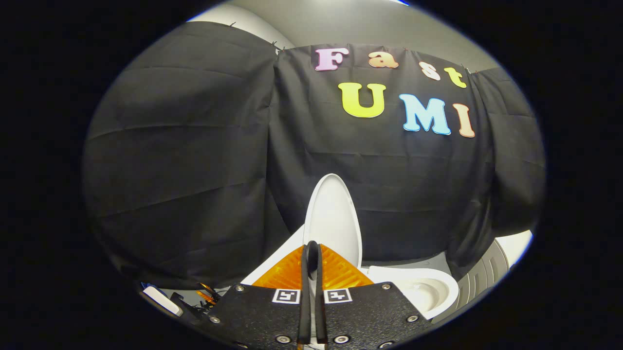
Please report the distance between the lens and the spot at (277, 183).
approx. 1150 mm
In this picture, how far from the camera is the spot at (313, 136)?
approx. 1049 mm
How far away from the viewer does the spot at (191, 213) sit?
approx. 589 mm
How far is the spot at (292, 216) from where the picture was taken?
approx. 1200 mm
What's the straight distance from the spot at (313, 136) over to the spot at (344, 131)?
approx. 214 mm
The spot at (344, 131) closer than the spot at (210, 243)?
nope
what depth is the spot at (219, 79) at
approx. 628 mm
